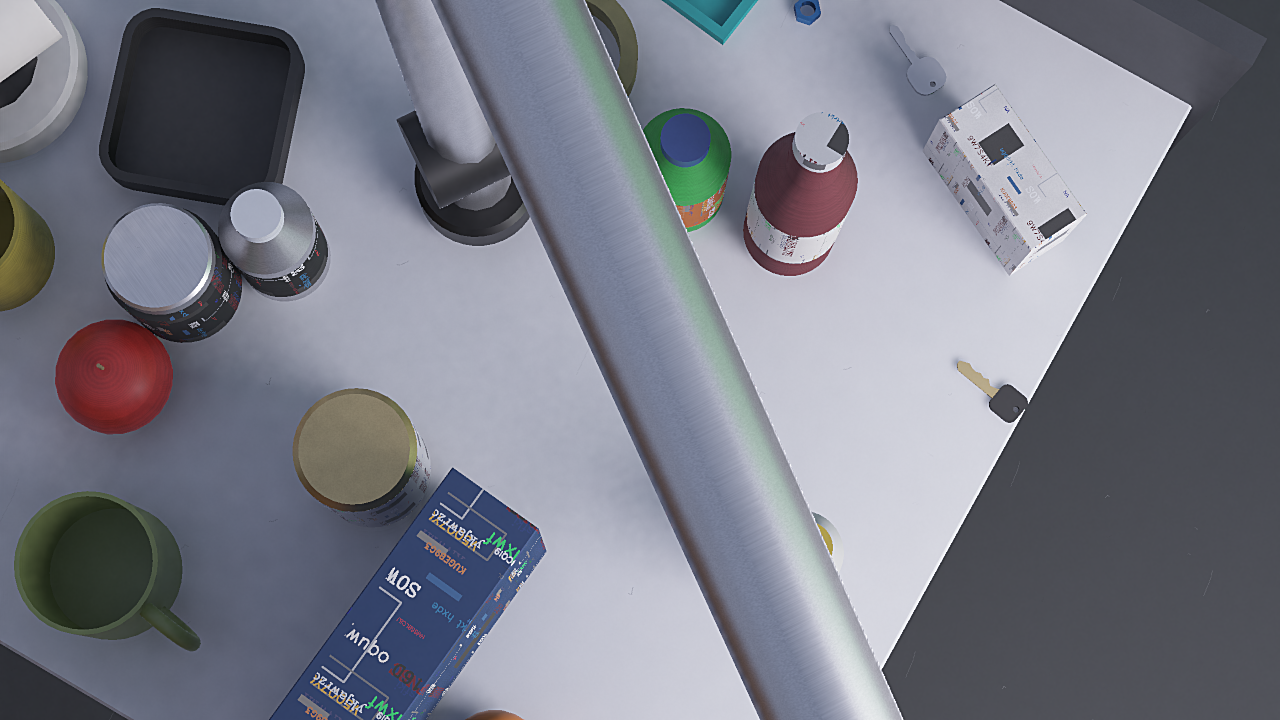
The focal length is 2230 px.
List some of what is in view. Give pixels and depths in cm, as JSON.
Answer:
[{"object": "jar", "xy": [171, 272], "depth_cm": 134.3}, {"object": "mug", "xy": [101, 569], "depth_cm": 141.0}]

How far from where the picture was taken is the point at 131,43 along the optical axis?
1448mm

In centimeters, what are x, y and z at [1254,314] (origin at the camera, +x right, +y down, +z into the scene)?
(58.4, -4.3, 211.6)

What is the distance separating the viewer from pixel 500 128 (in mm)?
727

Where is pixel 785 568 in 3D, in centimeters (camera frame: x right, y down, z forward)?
(4.9, 7.0, 75.1)

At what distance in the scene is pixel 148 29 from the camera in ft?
4.81

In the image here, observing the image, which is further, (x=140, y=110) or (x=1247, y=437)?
(x=1247, y=437)

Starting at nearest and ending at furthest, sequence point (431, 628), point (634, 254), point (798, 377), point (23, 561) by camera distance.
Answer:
point (634, 254) → point (431, 628) → point (23, 561) → point (798, 377)

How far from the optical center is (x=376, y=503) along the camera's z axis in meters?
1.31

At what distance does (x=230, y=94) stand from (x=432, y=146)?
0.724 feet

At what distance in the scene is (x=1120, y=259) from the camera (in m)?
2.12

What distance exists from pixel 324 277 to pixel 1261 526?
103.4 centimetres

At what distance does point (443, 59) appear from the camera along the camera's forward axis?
1.17m

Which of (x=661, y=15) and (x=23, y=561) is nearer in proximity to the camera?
(x=23, y=561)

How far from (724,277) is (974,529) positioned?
0.71 m

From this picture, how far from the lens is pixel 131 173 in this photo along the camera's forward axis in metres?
1.43

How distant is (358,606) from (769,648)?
533 mm

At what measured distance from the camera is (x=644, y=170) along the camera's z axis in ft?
2.40
